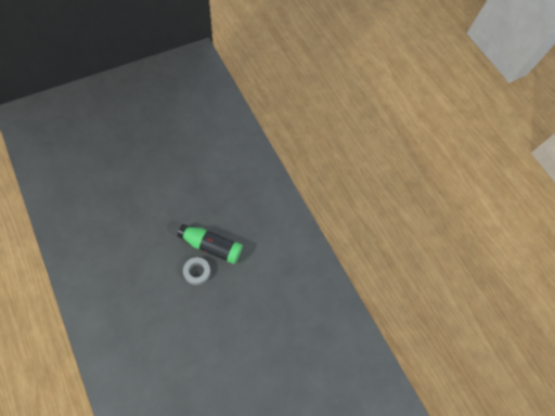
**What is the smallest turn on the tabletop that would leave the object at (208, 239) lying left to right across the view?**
22°

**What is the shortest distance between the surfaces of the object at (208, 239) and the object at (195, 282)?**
0.015 metres

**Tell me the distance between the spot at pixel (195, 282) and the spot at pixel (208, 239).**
0.090 metres

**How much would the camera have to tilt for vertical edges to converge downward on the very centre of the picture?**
24°

